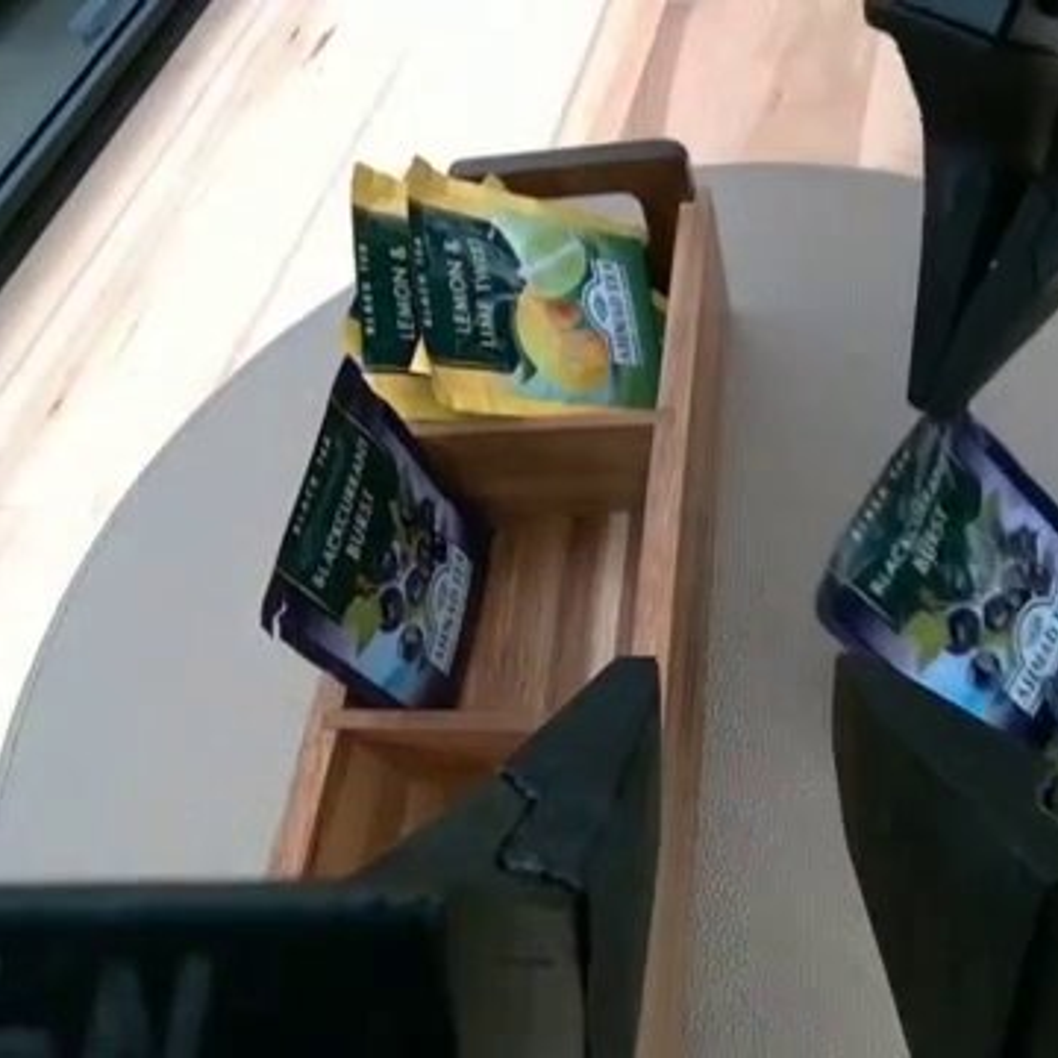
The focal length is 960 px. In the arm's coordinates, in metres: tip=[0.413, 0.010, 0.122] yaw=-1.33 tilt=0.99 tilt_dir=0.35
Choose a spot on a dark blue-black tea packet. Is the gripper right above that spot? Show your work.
Dark blue-black tea packet: pixel (965, 574)
Spot straight below the gripper: (804, 955)
Error right in the image ≈ 0.044 m
Error up in the image ≈ 0.070 m
Image right, in the arm's axes = (cos(yaw), sin(yaw)) = (cos(-1.33), sin(-1.33)) = (0.238, -0.971)
Image up, in the arm's axes = (-sin(yaw), cos(yaw)) = (0.971, 0.238)
Move = error right × image right + error up × image up = 0.044 × (0.238, -0.971) + 0.070 × (0.971, 0.238) = (0.078, -0.026) m
Goal = tip + move = (0.413, 0.010) + (0.078, -0.026) = (0.491, -0.016) m
Distance to move = √(0.078² + (-0.026)²) = 0.082 m
Lined up (within 0.02 m)? 0.082 ≥ 0.02, so no
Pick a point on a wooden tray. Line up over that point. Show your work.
Wooden tray: pixel (686, 383)
Spot straight below the gripper: (804, 955)
Error right in the image ≈ -0.016 m
Error up in the image ≈ 0.122 m
Image right, in the arm's axes = (cos(yaw), sin(yaw)) = (cos(-1.33), sin(-1.33)) = (0.238, -0.971)
Image up, in the arm's axes = (-sin(yaw), cos(yaw)) = (0.971, 0.238)
Move = error right × image right + error up × image up = -0.016 × (0.238, -0.971) + 0.122 × (0.971, 0.238) = (0.115, 0.045) m
Goal = tip + move = (0.413, 0.010) + (0.115, 0.045) = (0.528, 0.055) m
Distance to move = √(0.115² + 0.045²) = 0.123 m
Lined up to begin with (within 0.02 m)? 0.123 ≥ 0.02, so no
